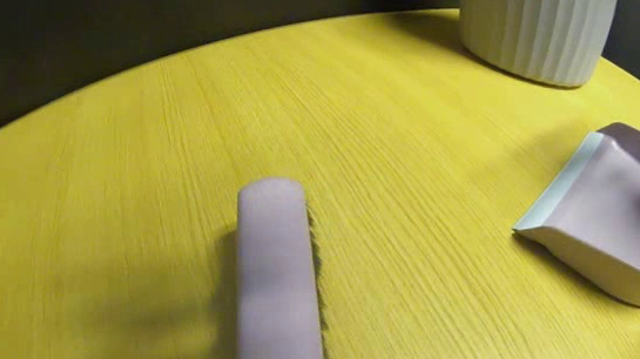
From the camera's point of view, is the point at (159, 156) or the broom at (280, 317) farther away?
I'd go with the point at (159, 156).
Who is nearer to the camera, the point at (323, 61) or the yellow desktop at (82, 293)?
The nearer one is the yellow desktop at (82, 293).
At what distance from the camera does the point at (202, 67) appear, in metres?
I'd say 0.411 metres.
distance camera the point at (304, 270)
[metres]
About 0.153 metres from the camera.
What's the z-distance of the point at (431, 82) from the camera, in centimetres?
Its depth is about 36.9 centimetres.
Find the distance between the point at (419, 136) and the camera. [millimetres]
It's roughly 300 millimetres from the lens.
